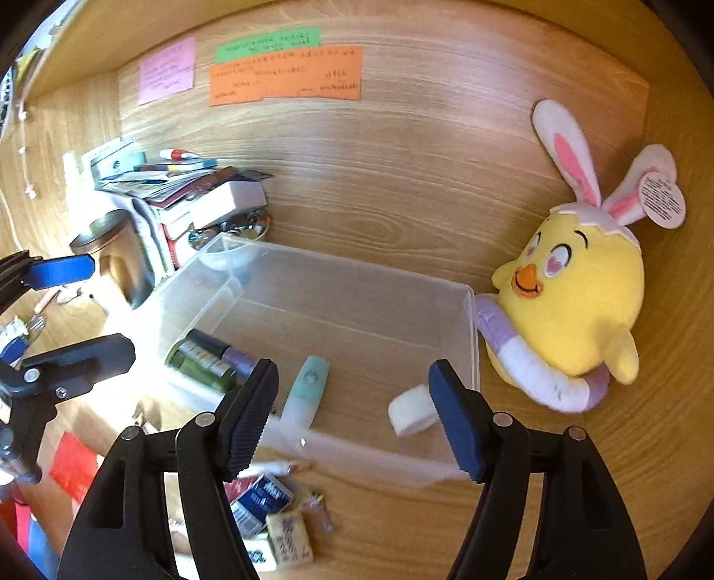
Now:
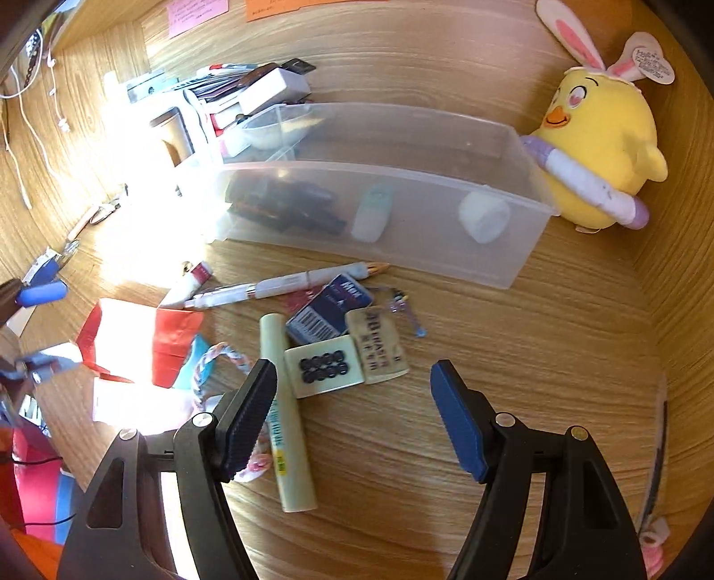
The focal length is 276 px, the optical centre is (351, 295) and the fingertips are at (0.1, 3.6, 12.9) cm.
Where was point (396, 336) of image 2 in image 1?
[305, 538]
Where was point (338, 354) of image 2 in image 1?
[258, 552]
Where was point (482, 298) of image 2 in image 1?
[397, 496]
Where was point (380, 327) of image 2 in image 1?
[293, 530]
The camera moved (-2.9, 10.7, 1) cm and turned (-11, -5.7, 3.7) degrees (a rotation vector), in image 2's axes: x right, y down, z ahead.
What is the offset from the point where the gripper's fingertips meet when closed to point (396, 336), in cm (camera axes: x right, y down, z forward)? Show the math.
Same point in image 1: (305, 538)
Lens distortion: too large to triangulate
Depth ≈ 14.2 cm
Right of the camera = (x − centre x) × depth / focal length = (396 − 351) × 14.2 / 276 = 2.3 cm
Down from the camera = (y − centre y) × depth / focal length = (336 − 295) × 14.2 / 276 = 2.1 cm
From the fingertips = (right, down, depth) − fingertips = (2.3, 2.1, 14.2) − (0.1, 3.6, 12.9) = (2.2, -1.5, 1.3) cm
Would closing now pinch that exact spot? no
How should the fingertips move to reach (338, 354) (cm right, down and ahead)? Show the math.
Same point in image 1: (258, 552)
Lens distortion: too large to triangulate
Depth ≈ 12.9 cm
Right of the camera = (x − centre x) × depth / focal length = (338 − 351) × 12.9 / 276 = -0.6 cm
Down from the camera = (y − centre y) × depth / focal length = (354 − 295) × 12.9 / 276 = 2.8 cm
From the fingertips = (right, down, depth) − fingertips = (-0.6, 2.8, 12.9) − (0.1, 3.6, 12.9) = (-0.7, -0.8, 0.0) cm
Would closing now pinch that exact spot? yes
